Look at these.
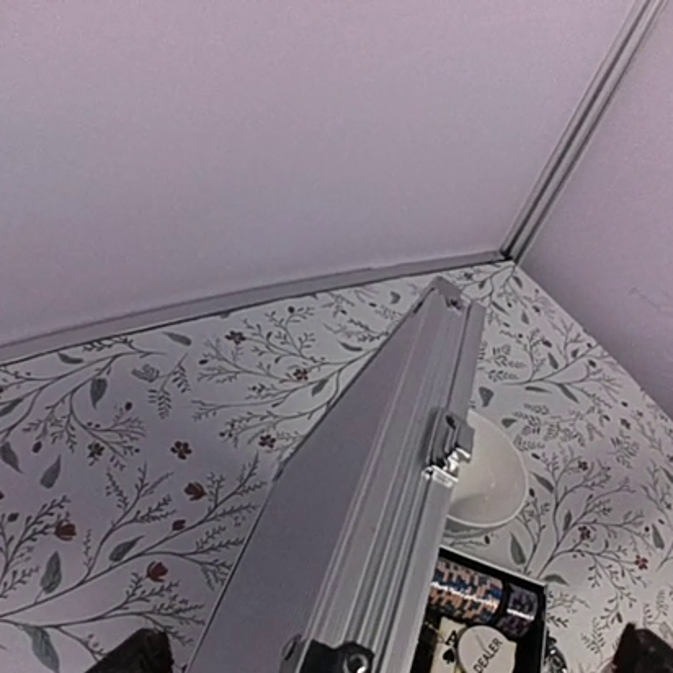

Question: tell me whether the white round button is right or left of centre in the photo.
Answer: Right.

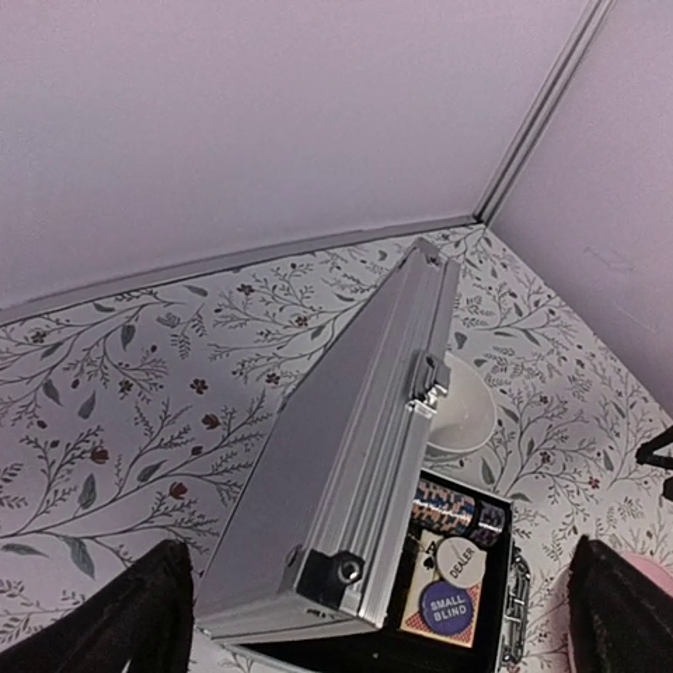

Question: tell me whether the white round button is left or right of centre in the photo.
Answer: Right.

